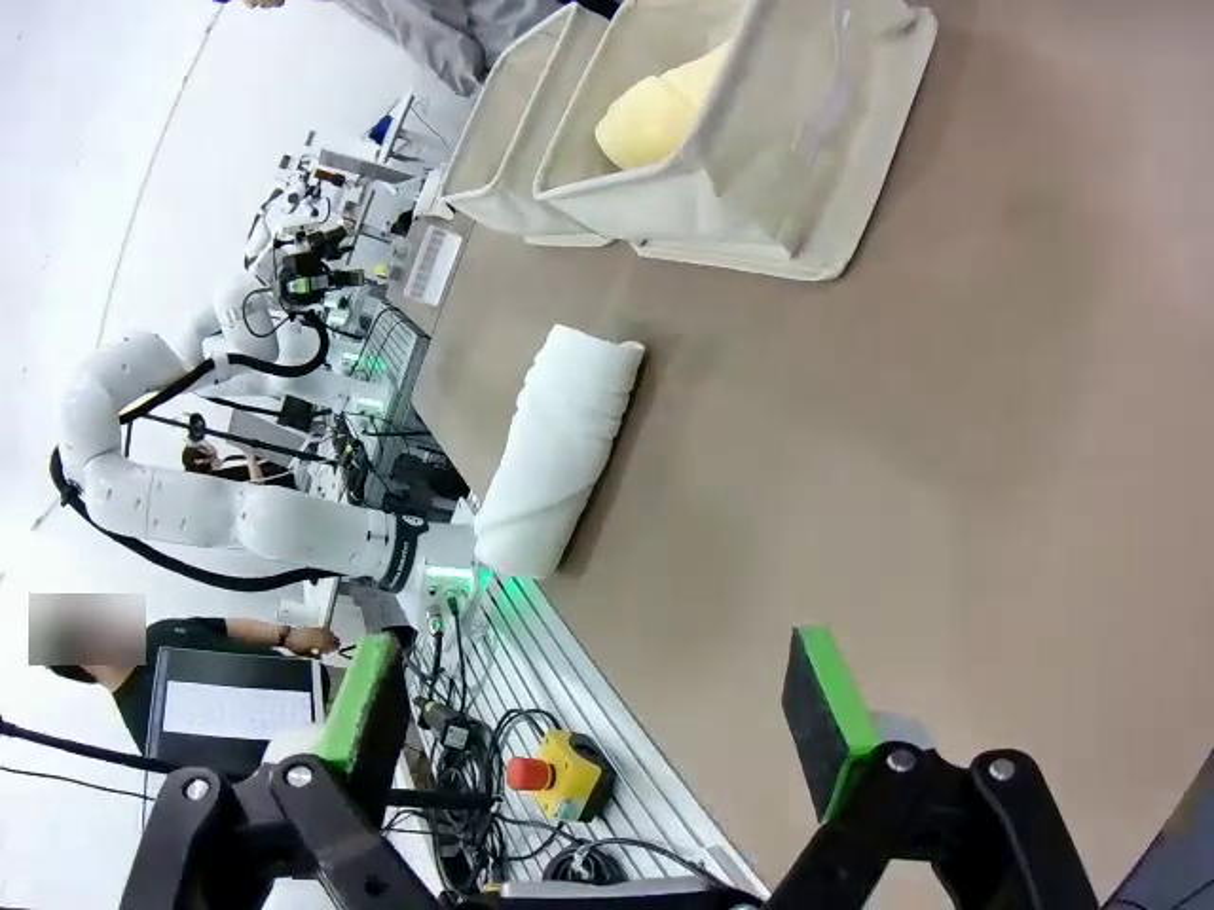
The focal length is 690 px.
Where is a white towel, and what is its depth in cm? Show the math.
Location: (579, 380)
Edges: (513, 572), (594, 338)
Size in pixels = √((594 - 513)² + (572 - 338)²) = 248 px
Real size ≈ 20.0 cm
Depth = focal length × real size / size in pixels = 690 × 20.0 / 248 = 55.6 cm
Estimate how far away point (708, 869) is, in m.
0.53
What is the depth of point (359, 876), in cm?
7.2
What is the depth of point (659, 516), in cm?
49.6
